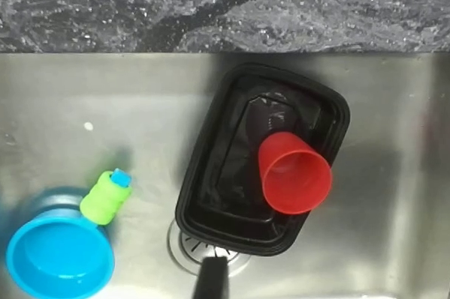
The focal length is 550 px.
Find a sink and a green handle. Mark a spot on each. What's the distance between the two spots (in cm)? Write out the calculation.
Sink: pixel (385, 252), depth ≈ 75.9 cm
Green handle: pixel (105, 198), depth ≈ 62.7 cm
Offset in the image plane ≈ 35.1 cm
Depth offset = 75.9 - 62.7 = 13.2 cm
Total distance = √(offset in the image plane² + depth offset²) = √(35.1² + 13.2²) = 37.5 cm
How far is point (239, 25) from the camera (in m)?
0.456
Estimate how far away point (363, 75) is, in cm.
63.6
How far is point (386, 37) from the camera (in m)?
0.485
